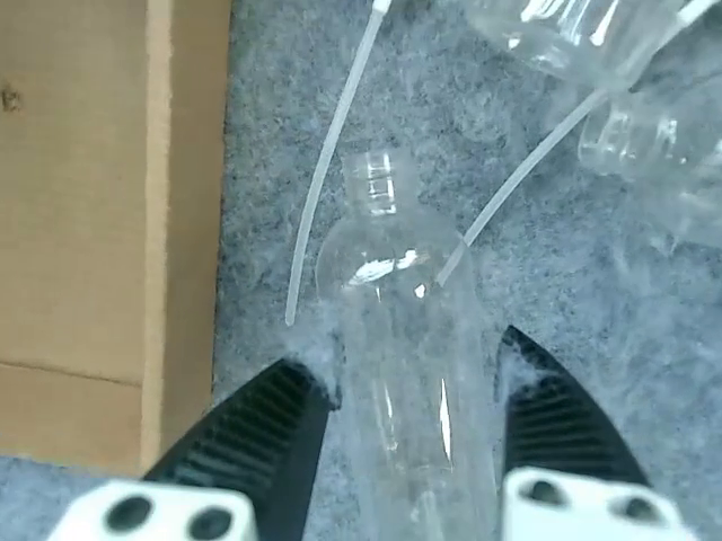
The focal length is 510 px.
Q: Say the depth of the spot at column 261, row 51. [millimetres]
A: Roughly 146 millimetres.
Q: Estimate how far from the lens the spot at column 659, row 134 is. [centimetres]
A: That's 14.0 centimetres.
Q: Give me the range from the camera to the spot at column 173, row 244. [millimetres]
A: Roughly 125 millimetres from the viewpoint.
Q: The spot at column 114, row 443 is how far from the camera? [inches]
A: Its depth is about 5.9 inches.
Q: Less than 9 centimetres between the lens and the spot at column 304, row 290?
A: No
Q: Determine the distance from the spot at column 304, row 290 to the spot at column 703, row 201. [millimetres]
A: Approximately 119 millimetres.
